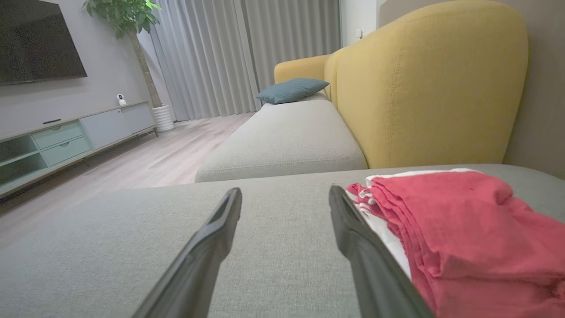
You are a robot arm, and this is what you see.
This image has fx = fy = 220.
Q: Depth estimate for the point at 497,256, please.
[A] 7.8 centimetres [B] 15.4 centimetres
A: B
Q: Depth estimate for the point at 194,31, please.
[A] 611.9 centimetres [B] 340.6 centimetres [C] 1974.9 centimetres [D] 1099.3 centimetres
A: B
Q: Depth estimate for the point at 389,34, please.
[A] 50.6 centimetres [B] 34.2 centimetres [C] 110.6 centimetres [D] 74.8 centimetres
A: A
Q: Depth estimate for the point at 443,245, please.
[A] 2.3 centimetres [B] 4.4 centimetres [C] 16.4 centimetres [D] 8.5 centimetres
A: C
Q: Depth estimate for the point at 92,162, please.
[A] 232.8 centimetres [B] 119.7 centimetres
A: A
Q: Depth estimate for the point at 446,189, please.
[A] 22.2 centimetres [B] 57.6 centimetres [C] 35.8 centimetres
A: A
